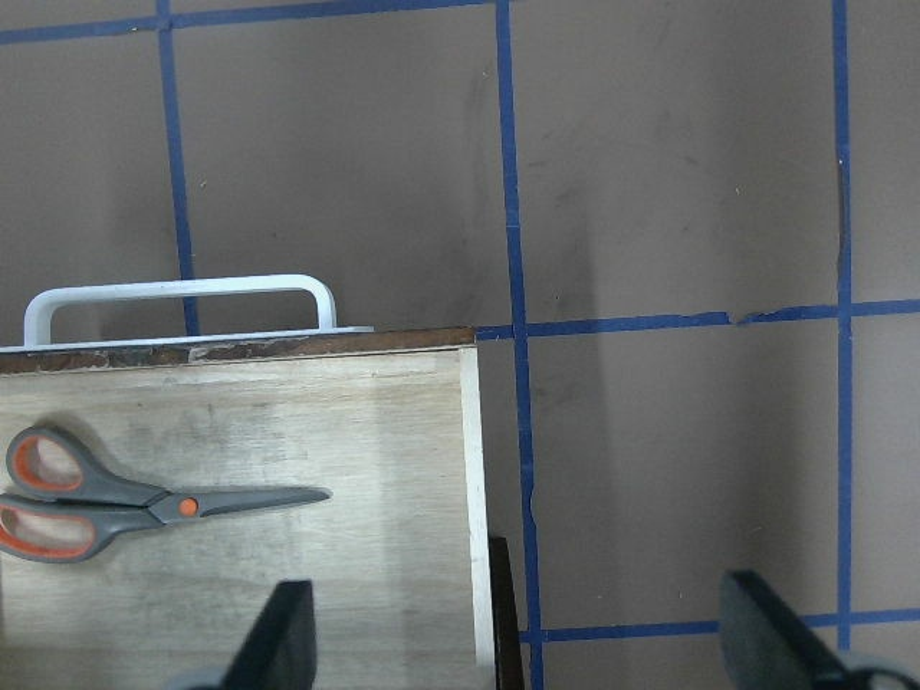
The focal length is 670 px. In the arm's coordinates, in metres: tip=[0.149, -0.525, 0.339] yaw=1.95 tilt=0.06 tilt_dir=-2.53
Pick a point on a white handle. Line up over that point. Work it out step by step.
White handle: at (36, 329)
Where the gripper would land: (490, 405)
Offset right in the picture ~ -0.249 m
Offset up in the picture ~ 0.065 m
Picture right, in the arm's axes = (cos(yaw), sin(yaw)) = (cos(1.95), sin(1.95)) = (-0.370, 0.929)
Picture up, in the arm's axes = (-sin(yaw), cos(yaw)) = (-0.929, -0.370)
Move = offset right * picture right + offset up * picture up = -0.249 * (-0.370, 0.929) + 0.065 * (-0.929, -0.370) = (0.032, -0.255) m
Target = tip + move = (0.149, -0.525) + (0.032, -0.255) = (0.181, -0.780) m
Distance to move = sqrt(0.032**2 + (-0.255)**2) = 0.257 m
Already lined up (within 0.02 m)? 0.257 >= 0.02, so no
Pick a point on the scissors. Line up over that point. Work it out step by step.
Scissors: at (84, 506)
Where the gripper would land: (490, 405)
Offset right in the picture ~ -0.241 m
Offset up in the picture ~ -0.040 m
Picture right, in the arm's axes = (cos(yaw), sin(yaw)) = (cos(1.95), sin(1.95)) = (-0.370, 0.929)
Picture up, in the arm's axes = (-sin(yaw), cos(yaw)) = (-0.929, -0.370)
Move = offset right * picture right + offset up * picture up = -0.241 * (-0.370, 0.929) + (-0.040) * (-0.929, -0.370) = (0.126, -0.209) m
Target = tip + move = (0.149, -0.525) + (0.126, -0.209) = (0.275, -0.734) m
Distance to move = sqrt(0.126**2 + (-0.209)**2) = 0.244 m
Already lined up (within 0.02 m)? 0.244 >= 0.02, so no
